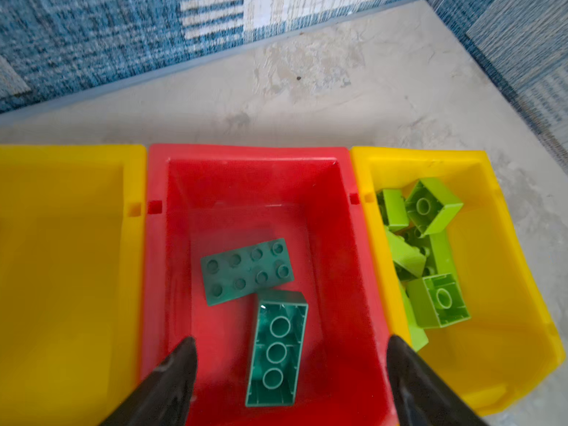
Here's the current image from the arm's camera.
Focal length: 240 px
Q1. The red bin at pixel (x=250, y=151) and the surface at (x=409, y=243): which one is nearer to the camera?
A1. the red bin at pixel (x=250, y=151)

Q2. What's the z-distance of the surface at (x=28, y=265) from the camera in millimetres? A rough figure will do. Spell it out.
A2. one hundred seventy-one millimetres

Q3. The surface at (x=75, y=326) vs the surface at (x=459, y=173): is the first one farther from the camera? Answer yes or no.
A3. no

Q4. Say how much deeper the surface at (x=443, y=71) sits than the surface at (x=485, y=260). Measure in millimetres. A rough figure will do. Spell it out.
A4. one hundred forty-six millimetres

Q5. How much distance separates the camera from the surface at (x=517, y=120) in millimetres? A rough figure will do. Spell it out.
A5. three hundred thirty-five millimetres

Q6. How far is the red bin at pixel (x=250, y=151) to the surface at (x=75, y=326) in millimetres? A rough figure will do. Spell it out.
A6. one hundred fifty-eight millimetres

Q7. Estimate the real-world distance between the surface at (x=485, y=260) and the surface at (x=517, y=120). Measure in millimetres. A rough figure will do. Spell it out.
A7. two hundred eighty-one millimetres

